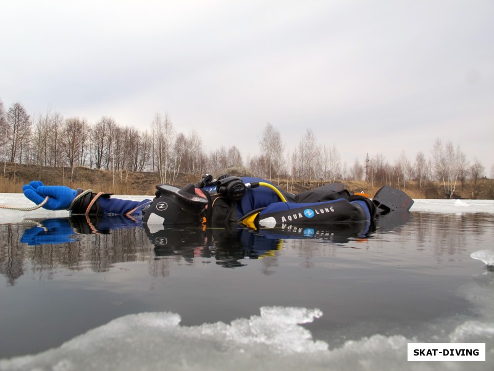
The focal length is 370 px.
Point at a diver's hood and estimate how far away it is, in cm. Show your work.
Position in the image: (175, 206)
Edge pixels: (146, 211), (207, 203)
Size in pixels = √((207 - 146)² + (211 - 203)²) = 62 px
True size ≈ 24.6 cm
Depth = focal length · true size / size in pixels = 370 · 24.6 / 62 = 146.8 cm
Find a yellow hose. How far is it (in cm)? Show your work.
Position in the image: (274, 190)
Edge pixels: (259, 182), (286, 201)
Size in pixels = √((286 - 259)² + (201 - 182)²) = 33 px
True size ≈ 15.0 cm
Depth = focal length · true size / size in pixels = 370 · 15.0 / 33 = 168.2 cm
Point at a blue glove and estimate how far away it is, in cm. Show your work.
Position in the image: (54, 193)
Edge pixels: (22, 189), (73, 199)
Size in pixels = √((73 - 22)² + (199 - 189)²) = 52 px
True size ≈ 24.9 cm
Depth = focal length · true size / size in pixels = 370 · 24.9 / 52 = 177.2 cm
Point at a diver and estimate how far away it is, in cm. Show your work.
Position in the image: (226, 202)
Edge pixels: (25, 196), (408, 205)
Size in pixels = √((408 - 25)² + (205 - 196)²) = 383 px
True size ≈ 169.6 cm
Depth = focal length · true size / size in pixels = 370 · 169.6 / 383 = 163.8 cm
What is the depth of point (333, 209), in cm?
158.7
